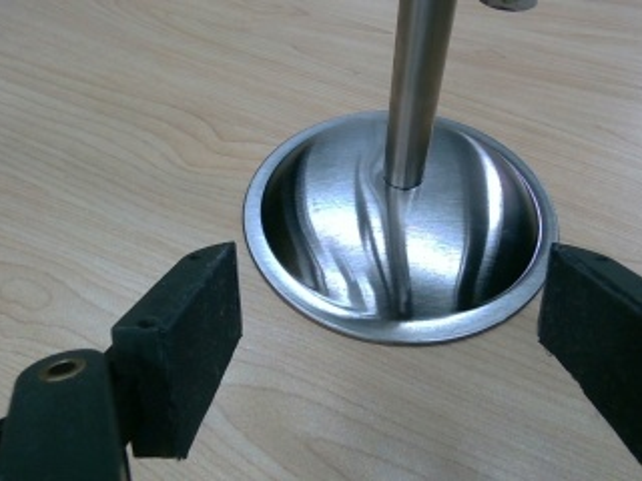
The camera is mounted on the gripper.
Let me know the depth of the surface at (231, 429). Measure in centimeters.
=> 14.8 centimetres
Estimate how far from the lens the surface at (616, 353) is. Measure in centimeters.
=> 7.1 centimetres
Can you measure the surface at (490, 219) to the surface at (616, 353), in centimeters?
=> 12.5 centimetres
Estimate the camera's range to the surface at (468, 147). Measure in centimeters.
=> 22.0 centimetres
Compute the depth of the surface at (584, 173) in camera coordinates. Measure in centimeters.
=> 21.8 centimetres
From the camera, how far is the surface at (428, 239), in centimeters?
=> 18.5 centimetres
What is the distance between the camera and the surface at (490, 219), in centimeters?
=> 19.0 centimetres
